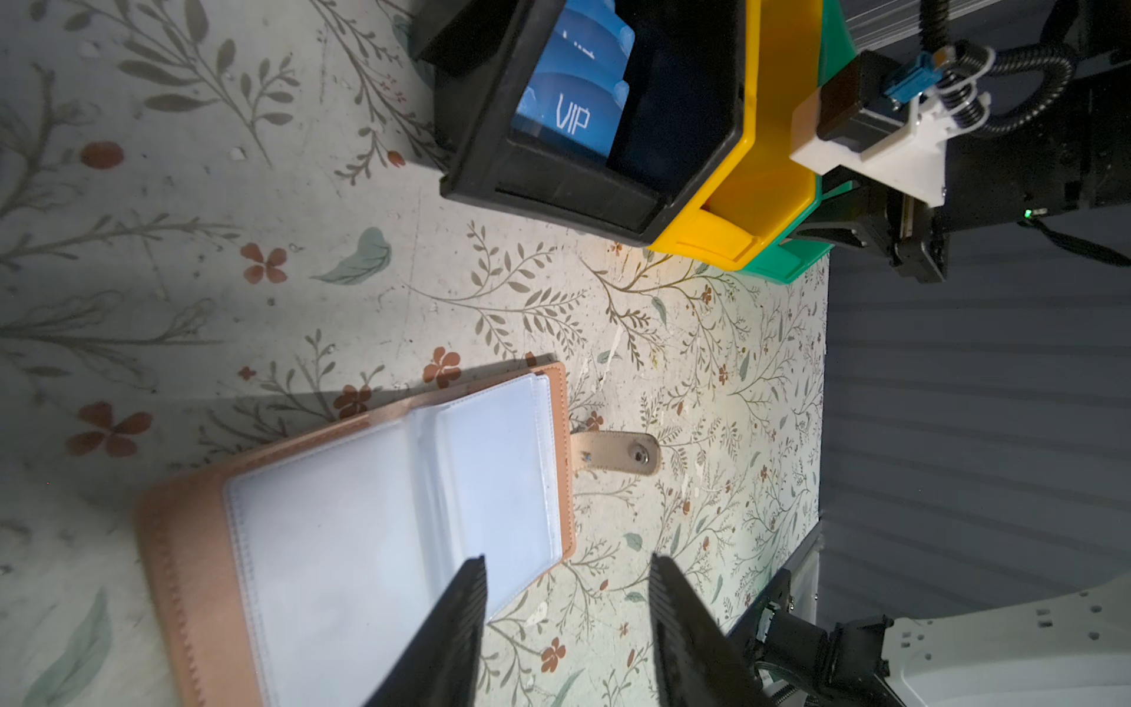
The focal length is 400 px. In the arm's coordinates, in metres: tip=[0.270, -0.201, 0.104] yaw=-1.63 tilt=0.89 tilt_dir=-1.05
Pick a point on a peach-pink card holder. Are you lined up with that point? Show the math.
Peach-pink card holder: at (367, 539)
Where the gripper would land if it went straight down: (410, 489)
Gap right in the image: about -0.014 m
Gap up in the image: about -0.014 m
Image right, in the arm's axes = (cos(yaw), sin(yaw)) = (cos(-1.63), sin(-1.63)) = (-0.059, -0.998)
Image up, in the arm's axes = (-sin(yaw), cos(yaw)) = (0.998, -0.059)
Move = gap right * image right + gap up * image up = -0.014 * (-0.059, -0.998) + (-0.014) * (0.998, -0.059) = (-0.013, 0.015) m
Goal = tip + move = (0.270, -0.201) + (-0.013, 0.015) = (0.257, -0.186) m
Distance to move = sqrt((-0.013)^2 + 0.015^2) = 0.01985 m
Lined up (within 0.02 m)? 0.01985 < 0.02, so yes
